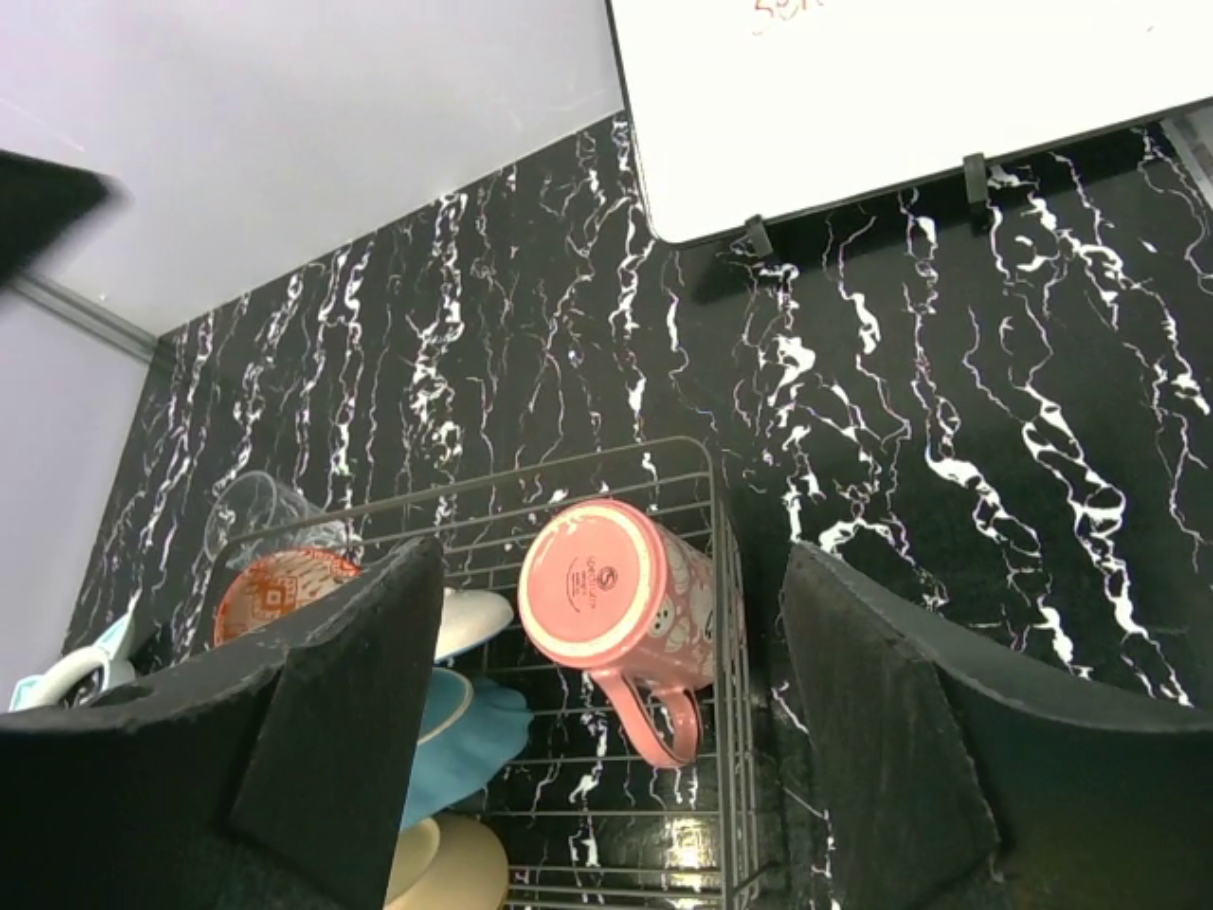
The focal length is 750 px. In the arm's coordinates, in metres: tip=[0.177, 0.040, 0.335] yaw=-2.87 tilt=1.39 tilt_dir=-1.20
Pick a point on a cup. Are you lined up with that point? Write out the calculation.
Cup: pixel (616, 598)
Going straight down, the gripper lands at: (899, 749)
Error right in the picture ≈ -0.097 m
Error up in the picture ≈ 0.059 m
Picture right, in the arm's axes = (cos(yaw), sin(yaw)) = (cos(-2.87), sin(-2.87)) = (-0.963, -0.268)
Picture up, in the arm's axes = (-sin(yaw), cos(yaw)) = (0.268, -0.963)
Move = error right × picture right + error up × picture up = -0.097 × (-0.963, -0.268) + 0.059 × (0.268, -0.963) = (0.109, -0.031) m
Target = tip + move = (0.177, 0.040) + (0.109, -0.031) = (0.286, 0.009) m
Length of the move = √(0.109² + (-0.031)²) = 0.113 m
Lined up (within 0.02 m)? 0.113 ≥ 0.02, so no
